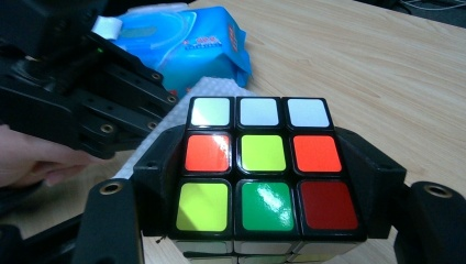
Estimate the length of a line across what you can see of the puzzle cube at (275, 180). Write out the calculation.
Actual size ≈ 4.9 cm
Opposite edges: (179, 180), (350, 180)
Size in the image = 350 − 179 = 171 px
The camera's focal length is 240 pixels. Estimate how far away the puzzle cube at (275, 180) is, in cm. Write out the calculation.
Depth = focal length × actual size / size in the image = 240 × 4.9 / 171 = 6.9 cm
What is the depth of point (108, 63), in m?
0.144
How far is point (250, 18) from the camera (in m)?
0.420
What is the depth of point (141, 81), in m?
0.145
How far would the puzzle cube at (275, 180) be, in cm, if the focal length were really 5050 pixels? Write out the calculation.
Depth = focal length × actual size / size in the image = 5050 × 4.9 / 171 = 144.7 cm
